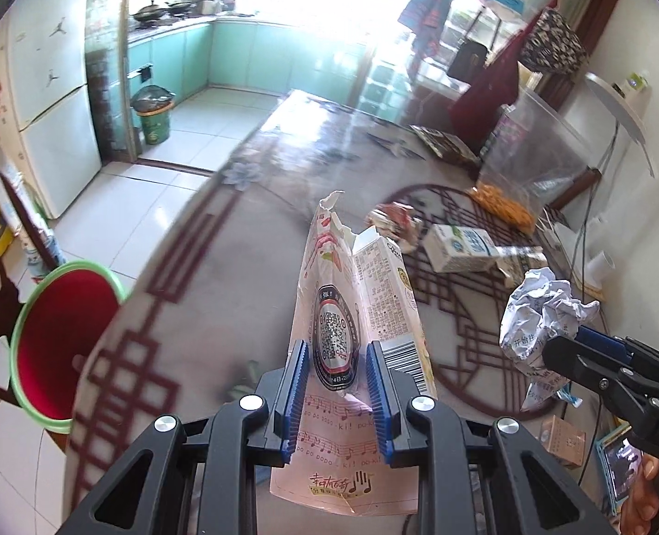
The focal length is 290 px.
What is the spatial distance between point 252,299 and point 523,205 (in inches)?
21.23

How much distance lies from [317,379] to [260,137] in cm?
44.9

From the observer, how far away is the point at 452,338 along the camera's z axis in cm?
30.3

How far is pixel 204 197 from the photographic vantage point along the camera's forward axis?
0.337 m

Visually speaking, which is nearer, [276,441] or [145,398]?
[276,441]

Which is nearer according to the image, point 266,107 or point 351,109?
point 351,109

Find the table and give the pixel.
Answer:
[208, 265]

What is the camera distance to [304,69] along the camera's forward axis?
81.40 inches

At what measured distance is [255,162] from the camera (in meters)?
0.402

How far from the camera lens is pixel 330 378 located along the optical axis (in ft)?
0.348

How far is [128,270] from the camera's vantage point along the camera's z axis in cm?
101.2

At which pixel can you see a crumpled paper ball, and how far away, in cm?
[541,320], 11.7 cm

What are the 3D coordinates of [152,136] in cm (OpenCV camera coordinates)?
(-117.6, -88.6, 147.8)

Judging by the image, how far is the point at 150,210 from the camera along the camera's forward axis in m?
1.222

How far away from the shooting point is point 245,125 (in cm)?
185.8

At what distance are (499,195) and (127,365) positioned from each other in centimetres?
64.7

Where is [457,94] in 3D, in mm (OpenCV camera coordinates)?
(508, -710, 909)

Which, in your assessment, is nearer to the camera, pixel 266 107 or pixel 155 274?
pixel 155 274

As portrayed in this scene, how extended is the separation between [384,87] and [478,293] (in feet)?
3.293

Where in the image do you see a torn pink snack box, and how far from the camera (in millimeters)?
(360, 339), 120 millimeters
